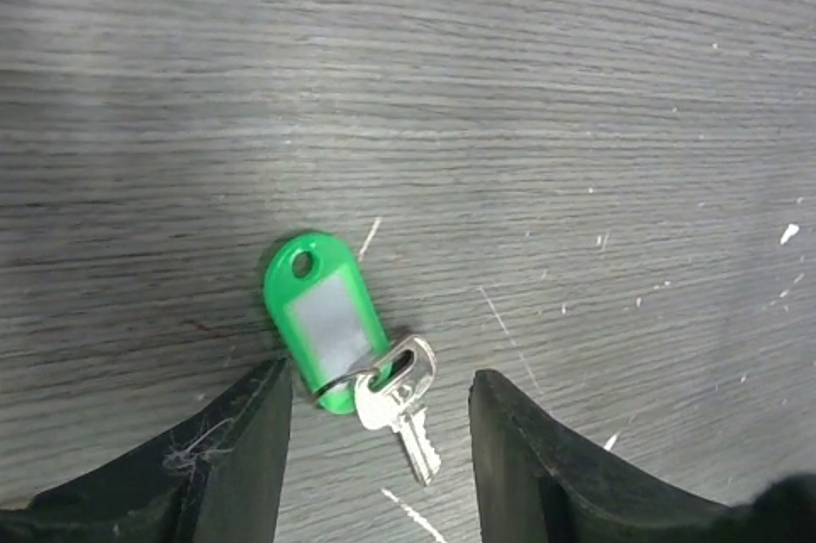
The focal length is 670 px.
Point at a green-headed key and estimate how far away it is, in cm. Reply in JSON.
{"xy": [316, 296], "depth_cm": 14.1}
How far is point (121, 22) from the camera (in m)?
0.108
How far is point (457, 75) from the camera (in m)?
0.145
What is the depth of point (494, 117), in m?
0.155
